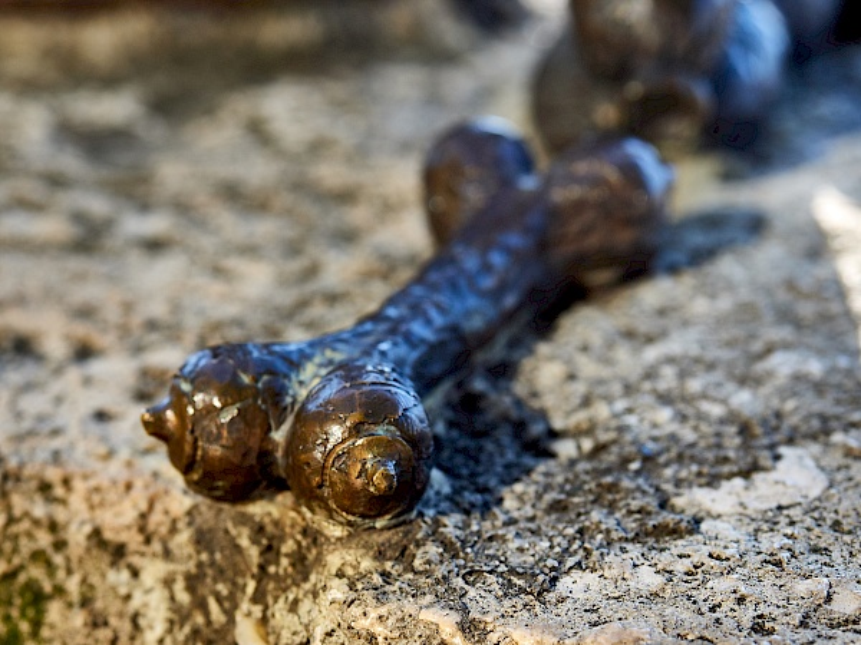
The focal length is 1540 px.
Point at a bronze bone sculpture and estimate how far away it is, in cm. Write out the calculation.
Pixel: (413, 334)
Edges: (203, 493), (646, 145)
Size in pixels = √((646 - 203)² + (493 - 145)²) = 563 px
True size ≈ 8.5 cm
Depth = focal length · true size / size in pixels = 1540 · 8.5 / 563 = 23.3 cm
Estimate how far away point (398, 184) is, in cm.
33.1
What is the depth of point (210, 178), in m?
0.330
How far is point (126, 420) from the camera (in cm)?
24.4
